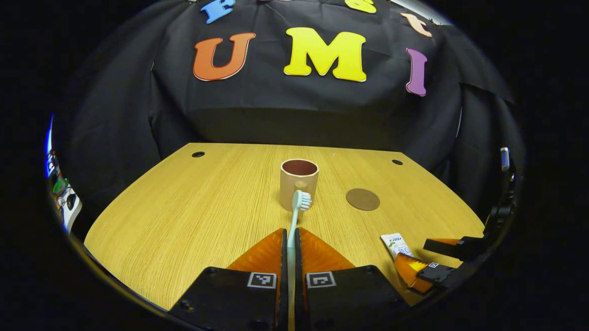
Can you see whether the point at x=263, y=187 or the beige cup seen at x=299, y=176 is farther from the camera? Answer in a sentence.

Looking at the point at x=263, y=187 and the beige cup seen at x=299, y=176, the one further back is the point at x=263, y=187.

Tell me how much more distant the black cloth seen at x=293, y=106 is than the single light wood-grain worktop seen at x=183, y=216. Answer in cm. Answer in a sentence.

How much farther the black cloth seen at x=293, y=106 is than the single light wood-grain worktop seen at x=183, y=216 from the camera: 33.9 centimeters.

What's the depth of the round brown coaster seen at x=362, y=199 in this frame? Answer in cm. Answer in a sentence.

The round brown coaster seen at x=362, y=199 sits 34.6 centimeters from the camera.

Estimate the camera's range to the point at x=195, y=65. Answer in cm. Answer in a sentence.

Relative to the camera, the point at x=195, y=65 sits at a depth of 46.6 centimeters.

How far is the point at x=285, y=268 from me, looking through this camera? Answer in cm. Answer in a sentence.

The point at x=285, y=268 is at a depth of 8.4 centimeters.

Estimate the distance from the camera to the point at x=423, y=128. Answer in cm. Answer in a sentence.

The point at x=423, y=128 sits 60.6 centimeters from the camera.

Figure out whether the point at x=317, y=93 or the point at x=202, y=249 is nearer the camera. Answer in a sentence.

The point at x=202, y=249 and the point at x=317, y=93 differ in depth, and the closer of them is the point at x=202, y=249.

